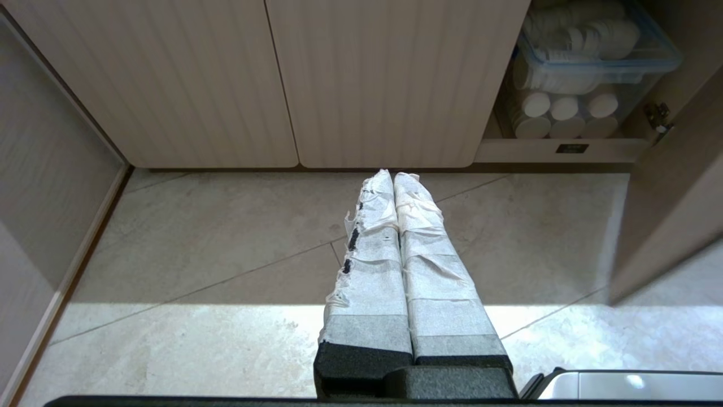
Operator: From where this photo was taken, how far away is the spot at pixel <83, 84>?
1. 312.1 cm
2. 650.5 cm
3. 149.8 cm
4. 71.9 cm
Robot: 4.
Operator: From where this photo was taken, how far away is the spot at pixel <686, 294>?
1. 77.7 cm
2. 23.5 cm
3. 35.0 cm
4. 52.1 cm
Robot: 1.
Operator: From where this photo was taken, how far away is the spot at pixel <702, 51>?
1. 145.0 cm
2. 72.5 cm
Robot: 2.
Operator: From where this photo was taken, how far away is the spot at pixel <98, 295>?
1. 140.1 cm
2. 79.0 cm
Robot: 2.
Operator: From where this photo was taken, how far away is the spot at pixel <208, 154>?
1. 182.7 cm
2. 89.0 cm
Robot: 2.
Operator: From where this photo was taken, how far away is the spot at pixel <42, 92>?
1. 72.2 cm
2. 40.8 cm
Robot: 1.
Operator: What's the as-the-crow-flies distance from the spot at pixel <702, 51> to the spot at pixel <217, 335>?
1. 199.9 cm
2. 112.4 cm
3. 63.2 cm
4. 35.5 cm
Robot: 2.
